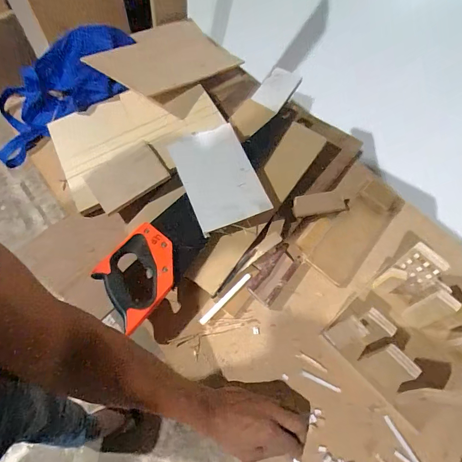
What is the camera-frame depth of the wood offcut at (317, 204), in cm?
62.2
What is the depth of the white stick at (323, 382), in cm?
49.5
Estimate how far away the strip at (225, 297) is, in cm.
54.6
